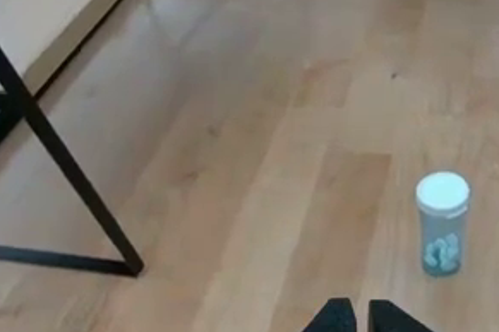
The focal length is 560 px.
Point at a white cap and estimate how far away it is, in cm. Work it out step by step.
Location: (443, 190)
Endpoints: (417, 194), (468, 194)
Apparent span = 468 - 417 = 51 px
Physical span ≈ 2.5 cm
Depth = focal length * physical span / apparent span = 560 * 2.5 / 51 = 27.5 cm
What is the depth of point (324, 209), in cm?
37.1
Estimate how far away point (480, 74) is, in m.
0.43
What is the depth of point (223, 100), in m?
0.47
